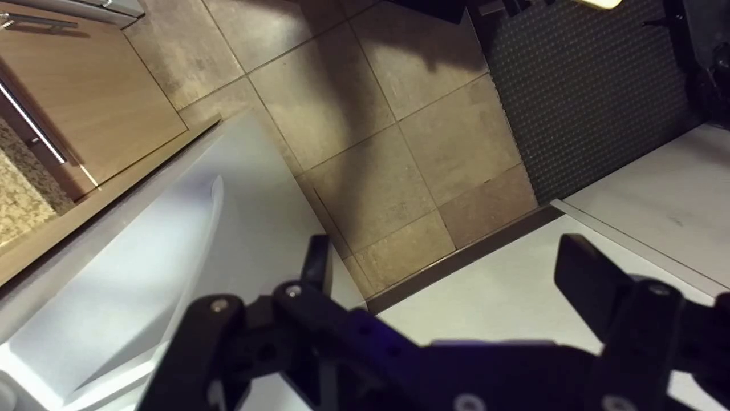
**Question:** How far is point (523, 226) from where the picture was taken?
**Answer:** 59.8 inches

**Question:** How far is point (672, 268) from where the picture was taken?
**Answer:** 43.5 inches

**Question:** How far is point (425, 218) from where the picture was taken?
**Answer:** 53.7 inches

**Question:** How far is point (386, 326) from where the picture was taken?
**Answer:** 3.7 inches

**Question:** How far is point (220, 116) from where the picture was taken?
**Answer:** 45.0 inches

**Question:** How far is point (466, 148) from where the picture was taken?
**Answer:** 51.7 inches

